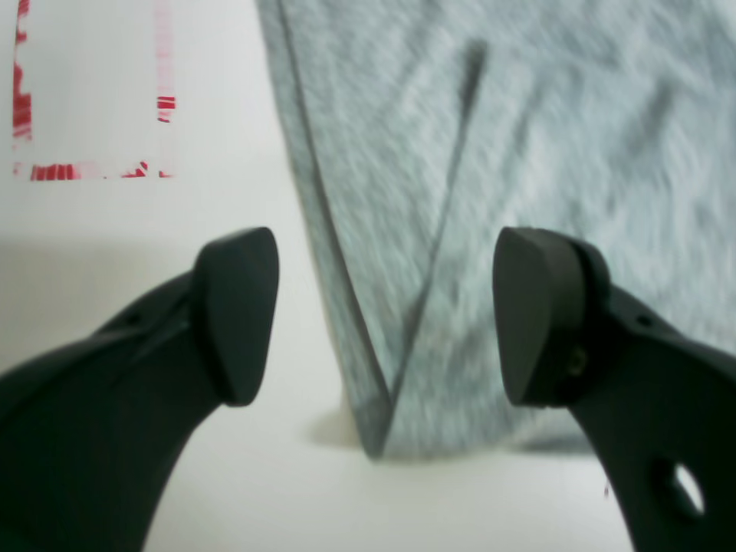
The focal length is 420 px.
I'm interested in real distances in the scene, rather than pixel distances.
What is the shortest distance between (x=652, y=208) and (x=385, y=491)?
208 mm

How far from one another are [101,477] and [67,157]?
0.225m

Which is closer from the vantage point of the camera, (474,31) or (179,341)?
(179,341)

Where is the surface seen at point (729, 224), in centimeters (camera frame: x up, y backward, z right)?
(2.9, -21.4, 19.9)

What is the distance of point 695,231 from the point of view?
0.705 ft

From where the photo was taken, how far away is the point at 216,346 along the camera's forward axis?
0.277 feet

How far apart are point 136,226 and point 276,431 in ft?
0.425

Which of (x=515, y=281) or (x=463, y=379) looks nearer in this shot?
(x=515, y=281)

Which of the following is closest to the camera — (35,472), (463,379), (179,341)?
(35,472)

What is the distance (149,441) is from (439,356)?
0.529 feet

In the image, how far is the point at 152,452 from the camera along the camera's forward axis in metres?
0.075

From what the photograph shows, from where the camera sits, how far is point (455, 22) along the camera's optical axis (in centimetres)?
22.9

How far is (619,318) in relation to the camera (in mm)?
73

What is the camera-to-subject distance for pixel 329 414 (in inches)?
8.50

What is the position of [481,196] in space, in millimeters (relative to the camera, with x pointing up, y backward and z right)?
(43, -221, 62)

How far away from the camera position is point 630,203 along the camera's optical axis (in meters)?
0.217

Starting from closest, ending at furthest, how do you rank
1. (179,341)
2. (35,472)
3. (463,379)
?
(35,472), (179,341), (463,379)

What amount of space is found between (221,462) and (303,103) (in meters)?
0.193

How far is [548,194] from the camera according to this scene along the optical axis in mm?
219

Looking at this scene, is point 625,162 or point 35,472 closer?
point 35,472

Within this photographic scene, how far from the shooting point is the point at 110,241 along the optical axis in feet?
0.745

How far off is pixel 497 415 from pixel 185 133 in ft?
0.731

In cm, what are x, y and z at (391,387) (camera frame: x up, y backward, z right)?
(-5.8, -21.5, 1.3)
